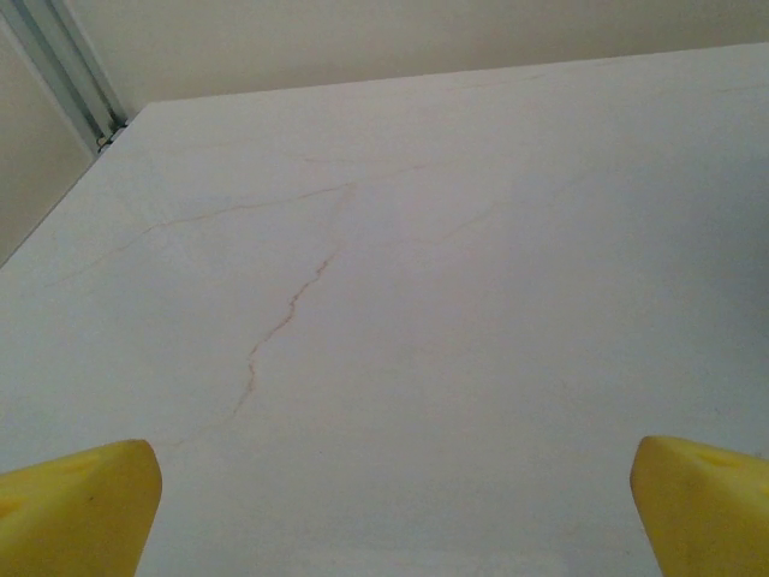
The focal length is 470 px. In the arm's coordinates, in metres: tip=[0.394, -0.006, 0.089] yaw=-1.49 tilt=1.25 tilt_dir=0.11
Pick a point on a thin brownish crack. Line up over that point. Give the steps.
Thin brownish crack: at (285, 321)
Where the gripper would land: (417, 572)
Gap right in the picture ~ -0.057 m
Gap up in the picture ~ 0.108 m
Picture right, in the arm's axes = (cos(yaw), sin(yaw)) = (cos(-1.49), sin(-1.49)) = (0.081, -0.997)
Picture up, in the arm's axes = (-sin(yaw), cos(yaw)) = (0.997, 0.081)
Move = gap right * picture right + gap up * picture up = -0.057 * (0.081, -0.997) + 0.108 * (0.997, 0.081) = (0.103, 0.066) m
New position = tip + move = (0.394, -0.006) + (0.103, 0.066) = (0.497, 0.060) m
Length of the move = sqrt(0.103**2 + 0.066**2) = 0.122 m
Lined up before the move (within 0.02 m)? 0.122 >= 0.02, so no
